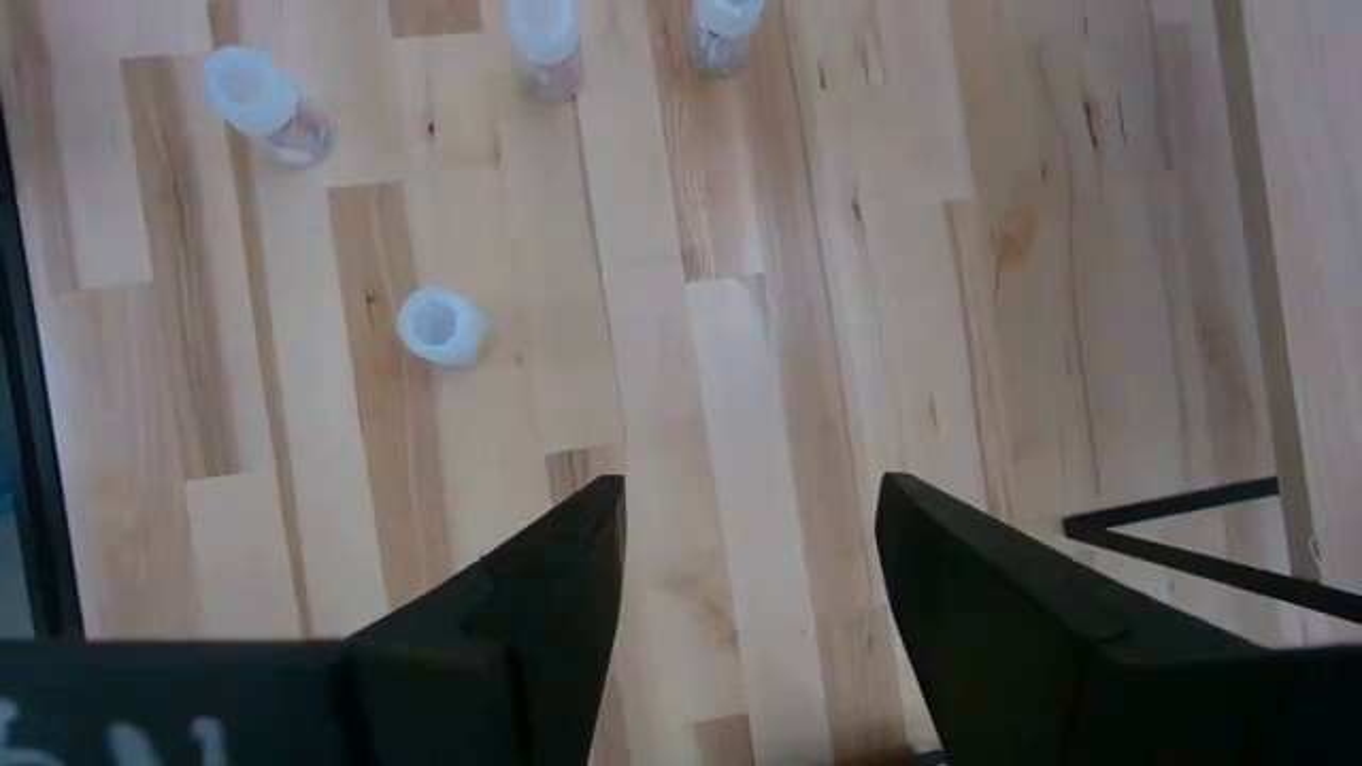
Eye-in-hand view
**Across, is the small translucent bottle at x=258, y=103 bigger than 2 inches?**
no

